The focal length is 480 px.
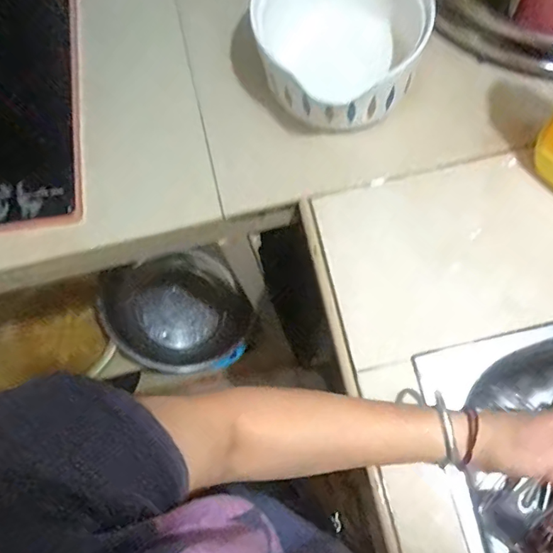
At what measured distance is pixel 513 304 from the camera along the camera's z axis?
1.559ft

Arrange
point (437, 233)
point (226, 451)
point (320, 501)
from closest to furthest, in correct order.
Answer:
point (226, 451) → point (320, 501) → point (437, 233)

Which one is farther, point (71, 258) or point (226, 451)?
point (71, 258)

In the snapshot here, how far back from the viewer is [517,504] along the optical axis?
0.469 metres

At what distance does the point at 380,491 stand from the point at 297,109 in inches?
15.26

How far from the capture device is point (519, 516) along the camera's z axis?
1.524ft

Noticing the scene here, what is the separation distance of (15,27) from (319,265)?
17.03 inches

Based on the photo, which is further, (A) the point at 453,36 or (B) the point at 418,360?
(A) the point at 453,36

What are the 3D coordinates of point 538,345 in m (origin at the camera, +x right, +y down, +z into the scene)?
(0.262, 0.070, 0.447)

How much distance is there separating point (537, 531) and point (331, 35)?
584mm

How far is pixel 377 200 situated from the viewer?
20.09 inches

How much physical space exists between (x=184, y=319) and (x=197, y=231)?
0.571m

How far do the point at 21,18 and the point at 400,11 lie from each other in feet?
1.346

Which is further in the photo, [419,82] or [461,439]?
[419,82]

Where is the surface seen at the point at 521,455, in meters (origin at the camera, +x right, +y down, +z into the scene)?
(0.179, 0.131, 0.320)

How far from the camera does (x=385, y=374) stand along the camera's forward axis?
44.4 cm

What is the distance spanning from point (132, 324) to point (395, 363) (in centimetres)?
70.4

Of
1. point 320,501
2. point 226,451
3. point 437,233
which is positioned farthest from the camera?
point 437,233

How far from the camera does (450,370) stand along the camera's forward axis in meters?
0.441

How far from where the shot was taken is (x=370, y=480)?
0.413m

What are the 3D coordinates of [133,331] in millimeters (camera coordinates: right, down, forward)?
(-291, 119, 1015)

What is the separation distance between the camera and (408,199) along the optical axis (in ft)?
1.679

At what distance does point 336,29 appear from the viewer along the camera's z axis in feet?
1.755
